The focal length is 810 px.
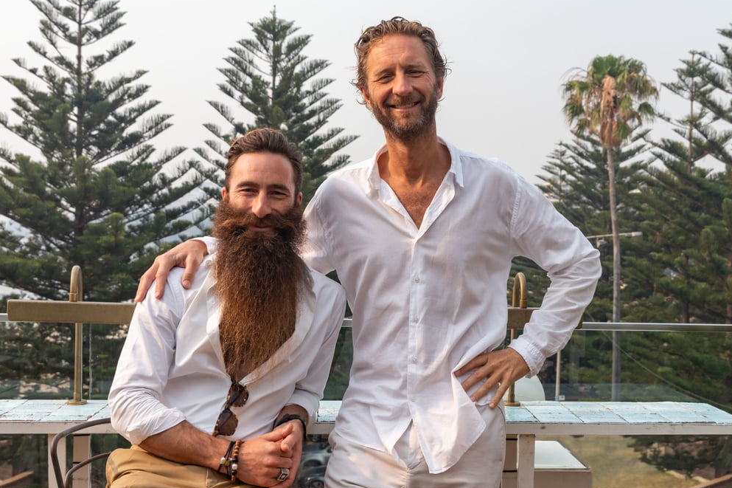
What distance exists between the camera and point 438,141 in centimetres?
194

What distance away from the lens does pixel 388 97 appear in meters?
1.83

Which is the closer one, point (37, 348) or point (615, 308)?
point (37, 348)

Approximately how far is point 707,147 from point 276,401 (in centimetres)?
2815

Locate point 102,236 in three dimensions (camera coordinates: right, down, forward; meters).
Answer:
(-7.91, -0.22, 24.21)

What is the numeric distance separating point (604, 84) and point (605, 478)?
106 feet

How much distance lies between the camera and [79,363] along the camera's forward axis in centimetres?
252

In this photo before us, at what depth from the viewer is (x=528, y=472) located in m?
2.23

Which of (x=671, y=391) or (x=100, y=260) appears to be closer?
(x=671, y=391)

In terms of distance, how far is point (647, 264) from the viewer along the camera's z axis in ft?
87.6

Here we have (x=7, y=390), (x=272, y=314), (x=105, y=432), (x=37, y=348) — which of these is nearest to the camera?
(x=272, y=314)

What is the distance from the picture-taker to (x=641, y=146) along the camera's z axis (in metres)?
30.9

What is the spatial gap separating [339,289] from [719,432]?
1.20m

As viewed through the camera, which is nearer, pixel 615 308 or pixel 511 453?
pixel 511 453

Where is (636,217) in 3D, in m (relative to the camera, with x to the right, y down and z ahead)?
(9.68, -0.95, 28.91)

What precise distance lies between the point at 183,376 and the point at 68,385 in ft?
3.13

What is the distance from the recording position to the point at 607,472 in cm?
305

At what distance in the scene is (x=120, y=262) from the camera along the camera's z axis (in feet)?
80.1

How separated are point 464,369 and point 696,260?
26.0m

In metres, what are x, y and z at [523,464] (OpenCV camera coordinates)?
(0.44, 0.61, 2.23)

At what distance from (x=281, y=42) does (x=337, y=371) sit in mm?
25289

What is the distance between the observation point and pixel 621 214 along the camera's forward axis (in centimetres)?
2908

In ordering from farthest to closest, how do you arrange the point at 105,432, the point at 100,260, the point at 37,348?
the point at 100,260, the point at 37,348, the point at 105,432
